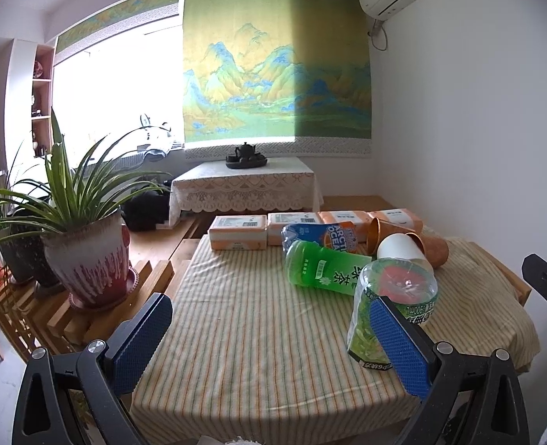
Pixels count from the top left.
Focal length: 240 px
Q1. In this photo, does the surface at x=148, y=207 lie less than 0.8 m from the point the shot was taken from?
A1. No.

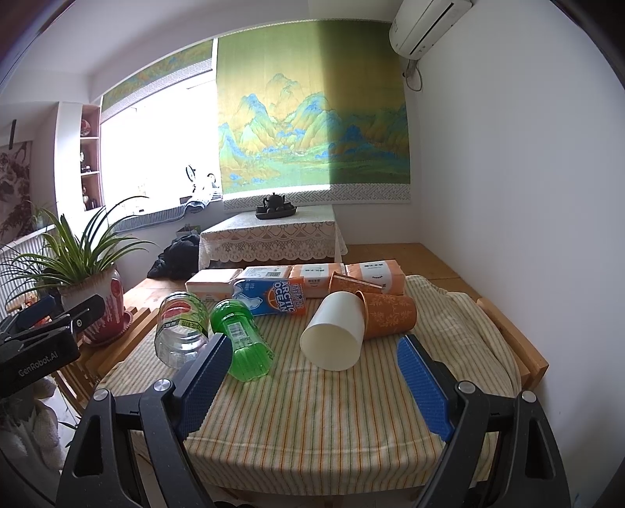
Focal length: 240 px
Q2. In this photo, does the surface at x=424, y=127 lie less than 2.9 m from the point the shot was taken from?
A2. Yes.

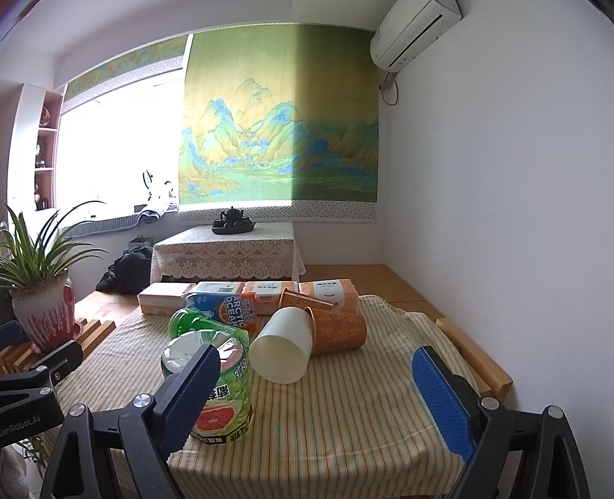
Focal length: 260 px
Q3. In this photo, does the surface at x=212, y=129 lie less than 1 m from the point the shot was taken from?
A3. No.

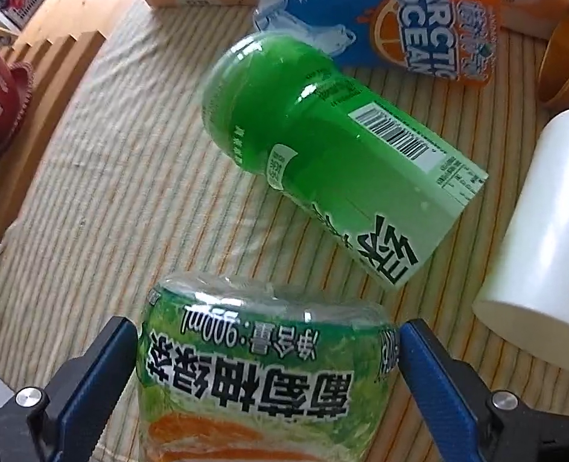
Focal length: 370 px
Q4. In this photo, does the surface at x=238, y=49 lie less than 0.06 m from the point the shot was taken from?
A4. No.

